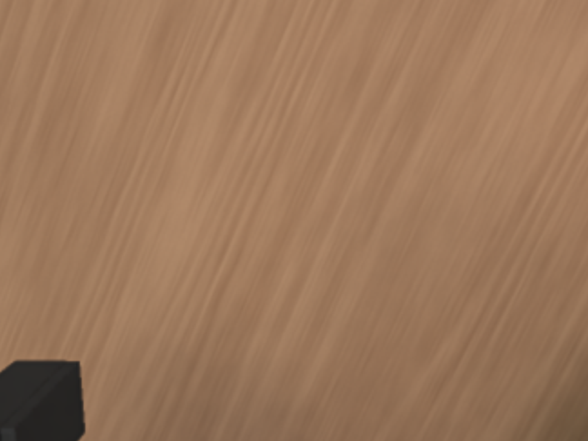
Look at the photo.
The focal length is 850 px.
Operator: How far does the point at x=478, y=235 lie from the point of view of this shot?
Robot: 0.214 metres.
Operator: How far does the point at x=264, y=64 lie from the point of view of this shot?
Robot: 0.211 metres.
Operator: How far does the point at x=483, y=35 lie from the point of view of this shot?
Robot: 0.200 metres.
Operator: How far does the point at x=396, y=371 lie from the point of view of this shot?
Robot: 0.228 metres.
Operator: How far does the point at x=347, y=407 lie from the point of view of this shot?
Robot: 0.233 metres.
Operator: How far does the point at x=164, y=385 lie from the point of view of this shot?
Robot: 0.239 metres.
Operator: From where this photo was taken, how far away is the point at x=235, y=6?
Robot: 0.208 metres.
